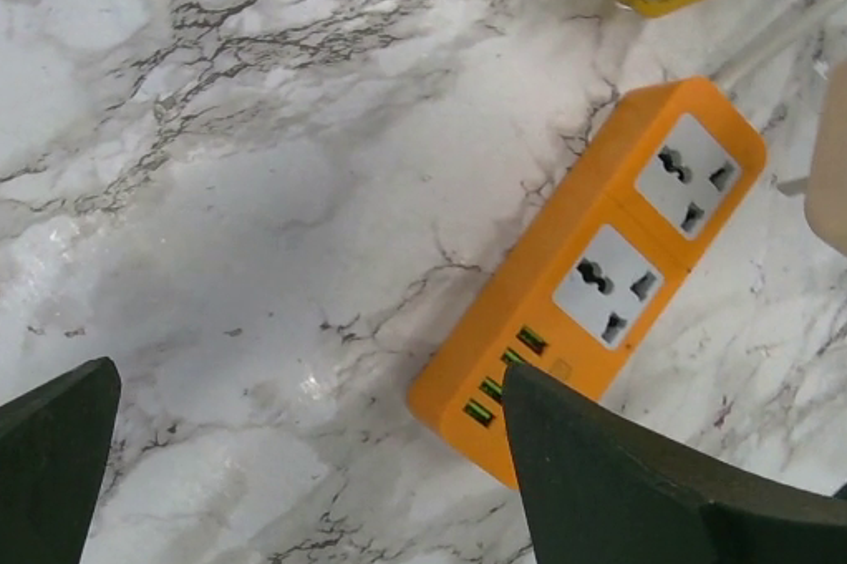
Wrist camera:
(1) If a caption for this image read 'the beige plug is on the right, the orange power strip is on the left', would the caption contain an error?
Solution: no
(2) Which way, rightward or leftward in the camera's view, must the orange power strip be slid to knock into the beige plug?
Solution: rightward
